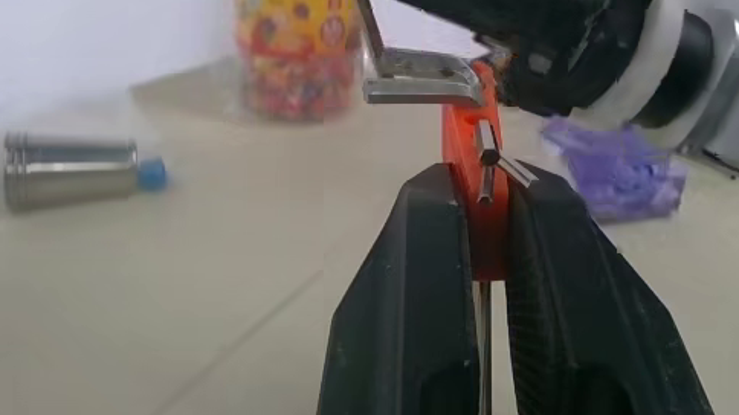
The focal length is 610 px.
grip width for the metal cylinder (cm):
5.0
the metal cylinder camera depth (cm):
44.6
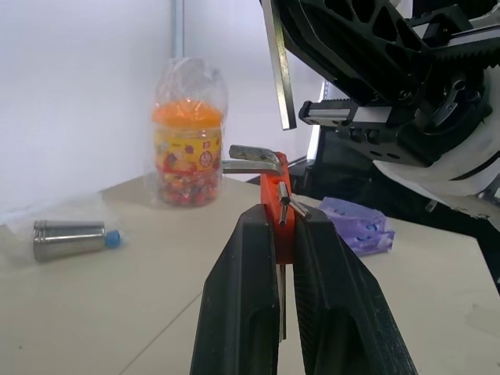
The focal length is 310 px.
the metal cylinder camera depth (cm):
43.0
